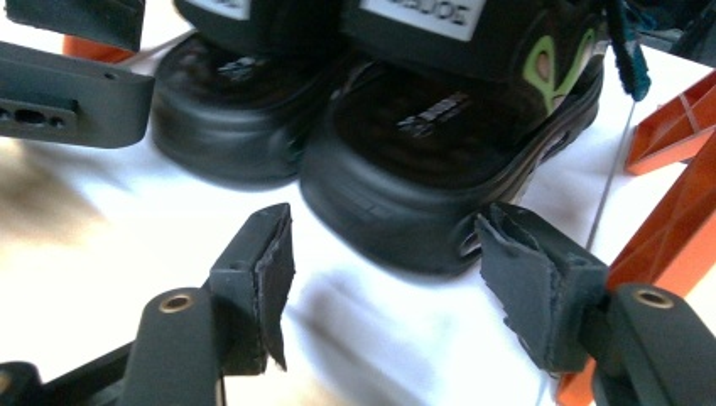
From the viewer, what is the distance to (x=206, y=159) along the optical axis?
0.13m

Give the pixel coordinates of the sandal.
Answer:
[439, 144]

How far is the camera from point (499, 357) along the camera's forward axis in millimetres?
109

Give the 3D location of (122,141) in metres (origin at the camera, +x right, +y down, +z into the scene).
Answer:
(-0.073, -0.019, 0.113)

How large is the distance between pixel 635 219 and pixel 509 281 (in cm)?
10.2

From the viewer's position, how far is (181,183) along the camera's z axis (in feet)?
0.47

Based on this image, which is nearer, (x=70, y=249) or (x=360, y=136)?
(x=360, y=136)

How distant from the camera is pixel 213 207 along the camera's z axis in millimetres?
138

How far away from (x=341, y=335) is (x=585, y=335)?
0.214 feet

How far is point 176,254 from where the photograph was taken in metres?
0.13

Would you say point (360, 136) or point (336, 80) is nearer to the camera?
point (360, 136)

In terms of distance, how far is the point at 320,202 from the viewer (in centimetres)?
9.8

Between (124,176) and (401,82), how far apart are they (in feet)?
0.37

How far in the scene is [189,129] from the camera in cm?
12.8

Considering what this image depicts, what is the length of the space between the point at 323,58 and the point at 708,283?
0.17 metres

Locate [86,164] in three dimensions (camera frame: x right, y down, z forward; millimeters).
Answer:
(-113, -16, 152)

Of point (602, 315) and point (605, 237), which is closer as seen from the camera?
point (602, 315)

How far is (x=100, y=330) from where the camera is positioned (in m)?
0.12
